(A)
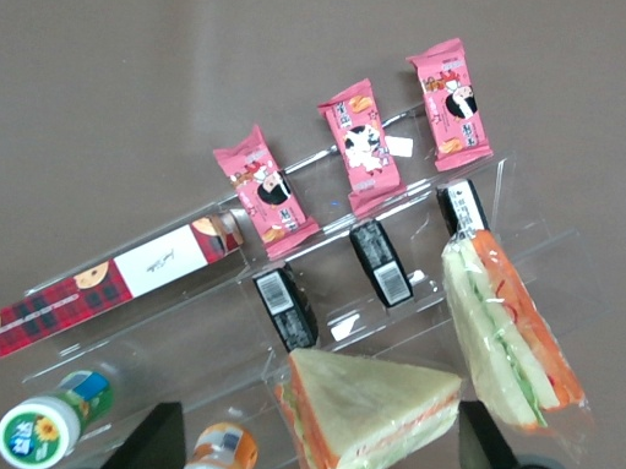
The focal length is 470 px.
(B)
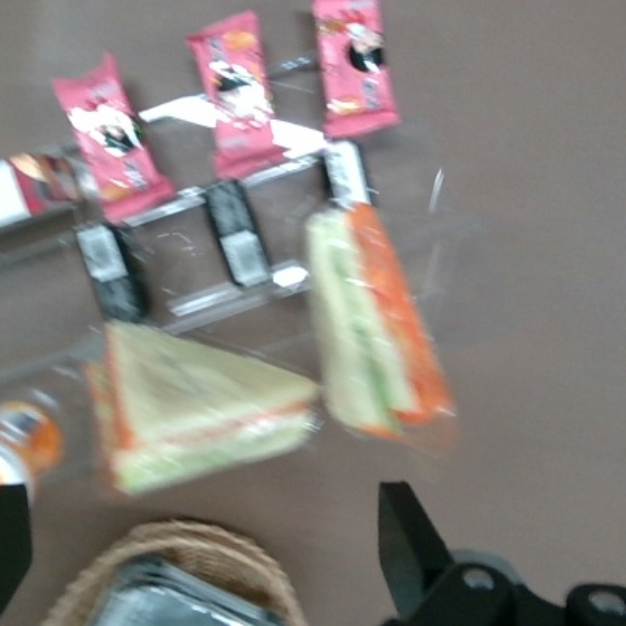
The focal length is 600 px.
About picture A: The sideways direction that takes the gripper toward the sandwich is right.
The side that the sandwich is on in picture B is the left.
